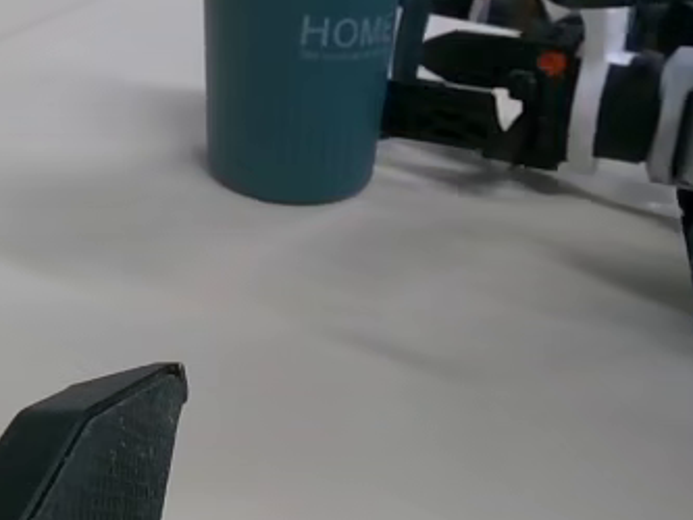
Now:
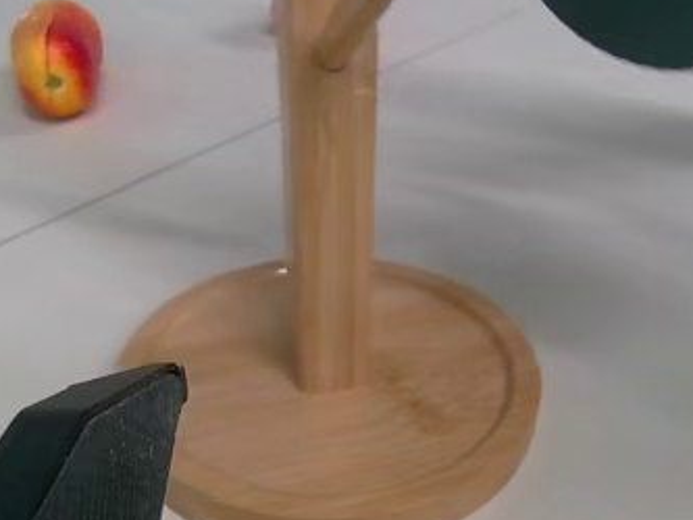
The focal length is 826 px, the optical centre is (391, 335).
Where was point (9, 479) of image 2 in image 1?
on the gripper
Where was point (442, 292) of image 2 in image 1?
out of view
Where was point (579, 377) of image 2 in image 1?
hidden
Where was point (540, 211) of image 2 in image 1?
[68, 252]
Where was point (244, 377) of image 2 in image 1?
out of view
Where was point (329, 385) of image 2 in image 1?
out of view
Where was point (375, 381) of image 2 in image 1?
out of view
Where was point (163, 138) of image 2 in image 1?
out of view
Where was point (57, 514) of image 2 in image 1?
on the gripper
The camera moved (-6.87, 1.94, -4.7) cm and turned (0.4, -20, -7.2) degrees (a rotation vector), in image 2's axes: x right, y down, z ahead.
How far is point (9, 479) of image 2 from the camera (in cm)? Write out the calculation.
In image 1: it moves with the camera, so can't triangulate
Estimated depth ≈ 6.8 cm
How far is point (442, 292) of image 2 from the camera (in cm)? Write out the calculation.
In image 1: out of view, so can't triangulate
Estimated depth ≈ 28.4 cm
